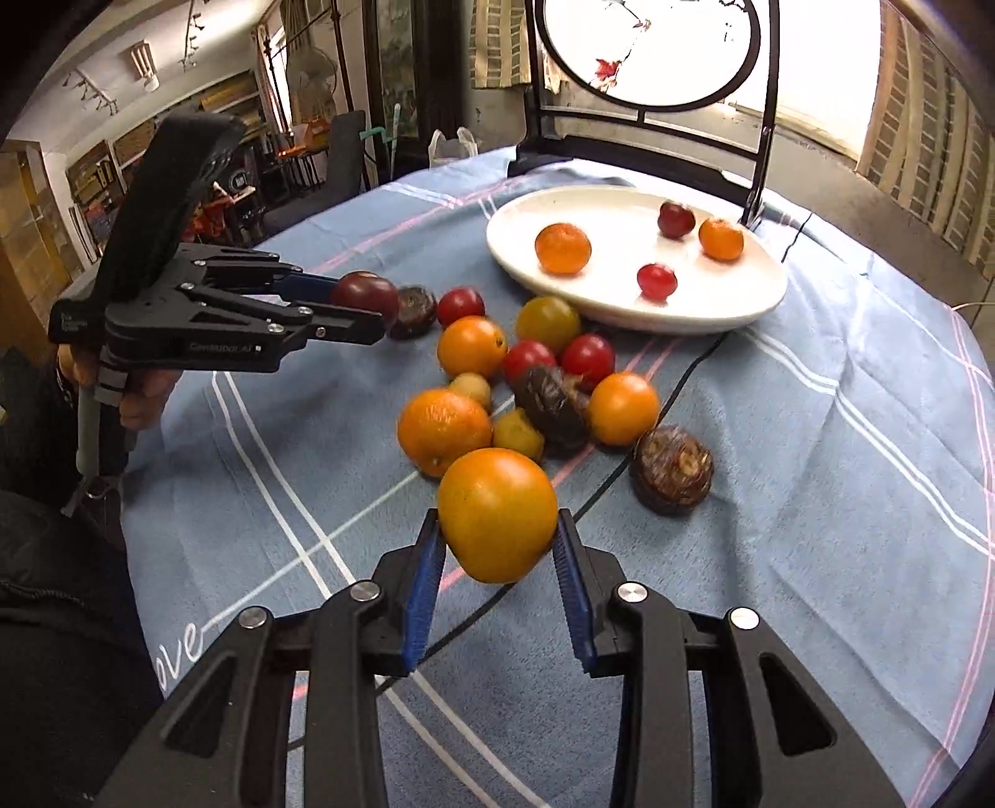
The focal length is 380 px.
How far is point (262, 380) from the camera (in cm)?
24.0
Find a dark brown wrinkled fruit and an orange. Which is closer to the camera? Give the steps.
Dark brown wrinkled fruit: pixel (671, 467), depth ~ 15.7 cm
Orange: pixel (495, 498), depth ~ 10.3 cm
Comparison: 10.3 < 15.7
Closer: orange
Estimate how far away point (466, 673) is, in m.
0.127
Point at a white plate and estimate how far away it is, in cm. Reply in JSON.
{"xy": [716, 296], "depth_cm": 25.6}
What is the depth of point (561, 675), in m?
0.125
